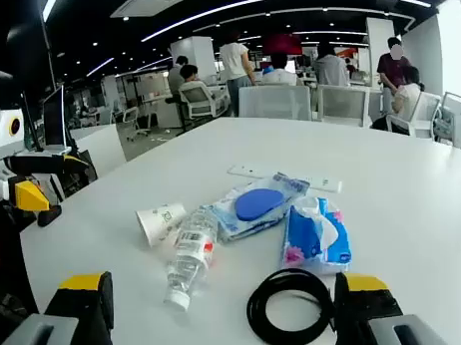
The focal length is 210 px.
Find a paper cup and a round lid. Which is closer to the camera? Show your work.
Paper cup: at (161, 222), depth ≈ 36.7 cm
Round lid: at (255, 207), depth ≈ 41.4 cm
Comparison: 36.7 < 41.4
Closer to the camera: paper cup
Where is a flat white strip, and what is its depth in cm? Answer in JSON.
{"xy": [322, 182], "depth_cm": 47.1}
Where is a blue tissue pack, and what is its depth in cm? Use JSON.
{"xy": [315, 237], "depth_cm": 27.9}
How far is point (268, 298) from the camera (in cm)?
24.7
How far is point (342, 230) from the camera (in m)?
0.30
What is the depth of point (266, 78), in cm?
222.4
